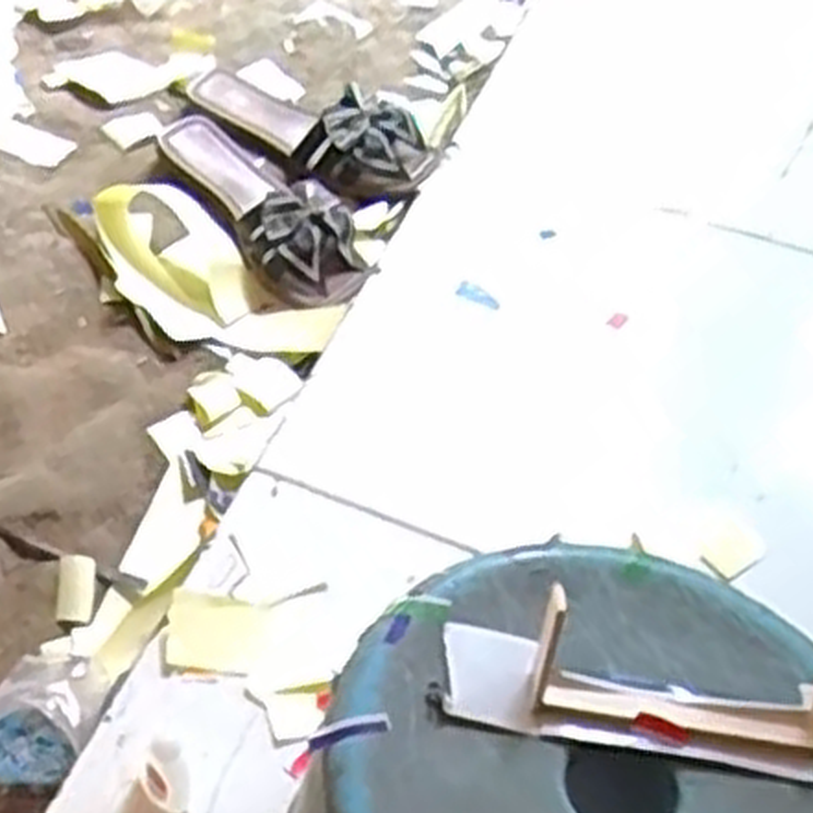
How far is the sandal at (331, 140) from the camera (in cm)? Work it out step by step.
Edges: (206, 72), (427, 177)
Real size: about 22.8 cm
Size in the image = sqrt((427 - 206)^2 + (177 - 72)^2) = 245 px
Focal length: about 1200 px
Depth = focal length * real size / size in the image = 1200 * 22.8 / 245 = 111.7 cm
